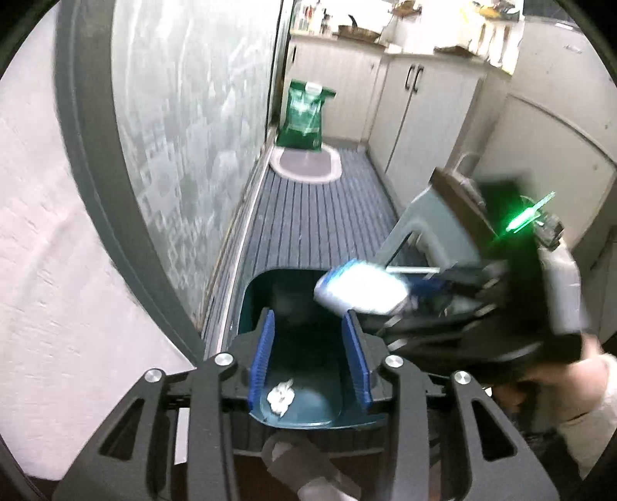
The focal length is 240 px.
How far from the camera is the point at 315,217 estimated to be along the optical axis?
893 millimetres

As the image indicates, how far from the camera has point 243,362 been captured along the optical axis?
0.268 ft

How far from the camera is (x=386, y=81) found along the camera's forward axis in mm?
1049

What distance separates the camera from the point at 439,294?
0.18 m

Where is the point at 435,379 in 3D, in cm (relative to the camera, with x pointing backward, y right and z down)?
(-7.0, 4.8, 4.6)

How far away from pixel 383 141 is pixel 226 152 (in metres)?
1.00

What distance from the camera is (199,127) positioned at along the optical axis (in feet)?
0.93

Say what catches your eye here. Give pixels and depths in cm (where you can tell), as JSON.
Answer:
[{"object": "crumpled white scrap", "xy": [281, 397], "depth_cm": 44.0}, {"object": "oval mat", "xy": [307, 165], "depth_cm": 118.0}, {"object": "dark teal bin", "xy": [246, 304], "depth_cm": 30.9}, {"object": "frosted patterned glass door", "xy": [192, 135]}, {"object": "pack", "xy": [361, 287], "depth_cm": 20.0}, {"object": "green bag", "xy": [304, 115], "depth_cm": 118.4}]

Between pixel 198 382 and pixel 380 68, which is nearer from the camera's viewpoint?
pixel 198 382

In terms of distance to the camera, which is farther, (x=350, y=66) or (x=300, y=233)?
(x=350, y=66)

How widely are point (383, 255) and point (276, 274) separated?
0.20 metres

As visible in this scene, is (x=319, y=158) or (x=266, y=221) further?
(x=319, y=158)

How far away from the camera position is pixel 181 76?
7.38 inches

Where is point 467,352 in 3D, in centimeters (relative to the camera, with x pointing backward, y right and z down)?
(-8.8, 7.8, 4.7)

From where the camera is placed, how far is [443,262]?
26.4 centimetres

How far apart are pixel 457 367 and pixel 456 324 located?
0.03 m

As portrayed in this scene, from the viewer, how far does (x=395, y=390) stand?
2.51 inches

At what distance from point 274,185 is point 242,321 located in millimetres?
819
